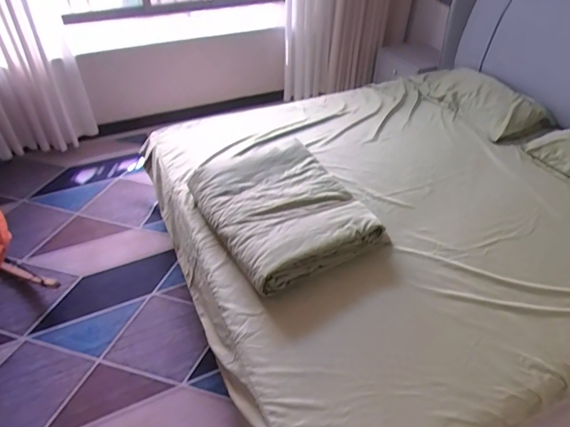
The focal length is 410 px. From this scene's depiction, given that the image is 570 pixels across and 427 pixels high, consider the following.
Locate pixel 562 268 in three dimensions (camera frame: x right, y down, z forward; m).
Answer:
(1.010, 0.202, 1.488)

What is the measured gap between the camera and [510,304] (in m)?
1.395

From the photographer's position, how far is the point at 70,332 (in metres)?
1.973

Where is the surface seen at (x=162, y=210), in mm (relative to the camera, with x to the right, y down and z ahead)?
(-601, -16, 2010)

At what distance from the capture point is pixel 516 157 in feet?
6.696

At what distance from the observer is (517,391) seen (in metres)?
1.143

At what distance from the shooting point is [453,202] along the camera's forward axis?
174.7cm

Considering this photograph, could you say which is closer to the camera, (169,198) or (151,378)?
(151,378)

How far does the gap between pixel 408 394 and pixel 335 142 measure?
4.214 feet

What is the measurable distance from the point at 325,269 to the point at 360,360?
1.155 feet

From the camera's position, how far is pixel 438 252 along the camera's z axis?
5.059ft

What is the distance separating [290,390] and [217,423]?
55.1 cm

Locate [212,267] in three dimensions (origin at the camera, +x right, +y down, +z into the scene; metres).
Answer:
(-0.268, 0.198, 1.502)

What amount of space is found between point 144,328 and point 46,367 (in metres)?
0.419

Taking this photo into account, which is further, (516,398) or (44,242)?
(44,242)

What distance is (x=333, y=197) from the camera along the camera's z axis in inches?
62.44

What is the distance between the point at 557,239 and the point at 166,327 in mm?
1704

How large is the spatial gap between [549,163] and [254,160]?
141.9cm

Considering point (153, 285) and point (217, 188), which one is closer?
point (217, 188)

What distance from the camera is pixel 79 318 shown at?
1.968 metres

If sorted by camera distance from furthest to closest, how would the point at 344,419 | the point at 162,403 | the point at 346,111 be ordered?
1. the point at 346,111
2. the point at 162,403
3. the point at 344,419

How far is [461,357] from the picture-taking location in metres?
1.208

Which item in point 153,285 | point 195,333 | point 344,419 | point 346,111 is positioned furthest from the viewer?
point 346,111
